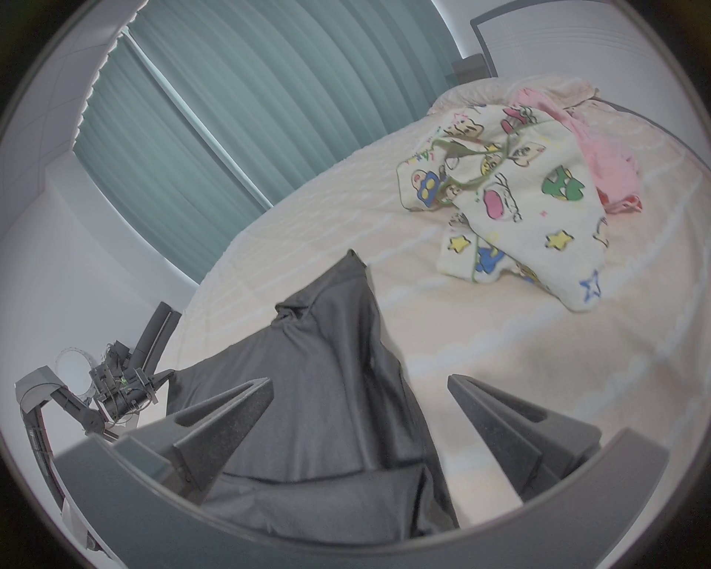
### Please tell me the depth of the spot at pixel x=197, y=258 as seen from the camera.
182.6 cm

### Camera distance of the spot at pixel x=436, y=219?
24.5 cm

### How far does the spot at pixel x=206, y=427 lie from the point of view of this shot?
4.1 cm

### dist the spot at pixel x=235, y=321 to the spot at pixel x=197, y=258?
216.7 cm

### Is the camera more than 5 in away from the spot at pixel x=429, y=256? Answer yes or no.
yes

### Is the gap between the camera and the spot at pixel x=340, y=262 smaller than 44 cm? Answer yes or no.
yes

